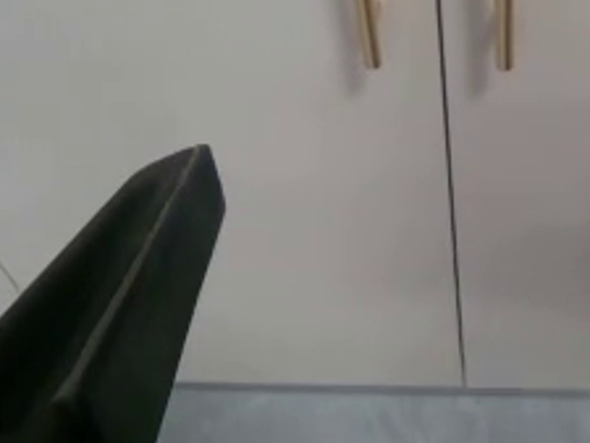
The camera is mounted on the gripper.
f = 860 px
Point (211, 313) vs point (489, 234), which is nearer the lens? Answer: Point (489, 234).
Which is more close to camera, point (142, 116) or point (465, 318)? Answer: Point (142, 116).
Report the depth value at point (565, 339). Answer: 75.7 cm.
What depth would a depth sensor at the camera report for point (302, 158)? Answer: 62.3 cm.
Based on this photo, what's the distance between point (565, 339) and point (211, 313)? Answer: 31.7 cm.
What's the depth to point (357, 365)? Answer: 83.3 cm.
